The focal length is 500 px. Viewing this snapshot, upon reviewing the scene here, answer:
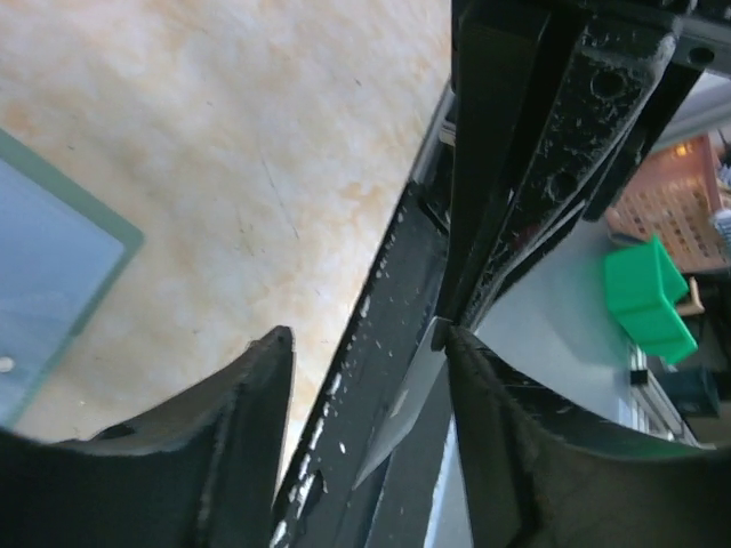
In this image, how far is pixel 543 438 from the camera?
68 millimetres

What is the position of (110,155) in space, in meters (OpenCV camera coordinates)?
(-0.126, -0.058, 0.243)

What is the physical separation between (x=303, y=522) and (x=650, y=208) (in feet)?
2.48

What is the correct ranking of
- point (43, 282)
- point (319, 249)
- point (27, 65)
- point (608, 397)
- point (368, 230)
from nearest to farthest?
1. point (43, 282)
2. point (27, 65)
3. point (319, 249)
4. point (368, 230)
5. point (608, 397)

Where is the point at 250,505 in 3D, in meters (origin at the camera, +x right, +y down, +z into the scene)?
(-0.021, 0.043, 0.092)

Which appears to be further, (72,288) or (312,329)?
(312,329)

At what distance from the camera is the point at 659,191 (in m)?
0.76

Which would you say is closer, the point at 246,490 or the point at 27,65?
the point at 246,490

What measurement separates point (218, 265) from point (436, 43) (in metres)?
0.40

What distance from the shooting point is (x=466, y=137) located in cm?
15.4

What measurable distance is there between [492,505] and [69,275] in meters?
0.20

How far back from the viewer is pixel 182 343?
248mm

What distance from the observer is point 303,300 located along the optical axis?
0.31m

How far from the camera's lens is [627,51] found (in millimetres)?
117

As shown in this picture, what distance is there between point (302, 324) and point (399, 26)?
34.4cm

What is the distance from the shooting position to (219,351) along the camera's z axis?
26.2 cm

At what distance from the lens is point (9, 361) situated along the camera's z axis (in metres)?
0.19

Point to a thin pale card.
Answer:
[406, 400]
